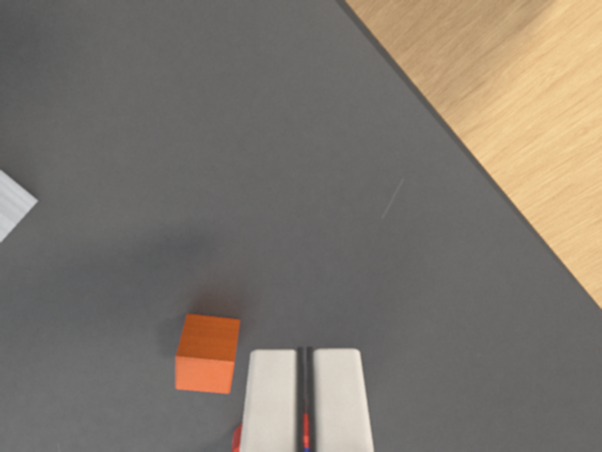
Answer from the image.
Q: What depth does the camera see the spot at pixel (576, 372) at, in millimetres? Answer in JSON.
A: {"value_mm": 285}
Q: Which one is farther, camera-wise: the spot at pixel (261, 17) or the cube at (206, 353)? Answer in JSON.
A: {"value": "cube at (206, 353)"}
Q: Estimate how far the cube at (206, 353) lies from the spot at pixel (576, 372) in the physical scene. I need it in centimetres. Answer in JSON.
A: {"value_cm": 25.8}
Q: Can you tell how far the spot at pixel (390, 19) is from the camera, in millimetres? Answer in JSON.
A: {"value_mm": 921}
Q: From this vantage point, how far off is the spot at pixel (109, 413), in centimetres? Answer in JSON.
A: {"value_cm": 31.1}
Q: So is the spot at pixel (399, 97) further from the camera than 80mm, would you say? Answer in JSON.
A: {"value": true}
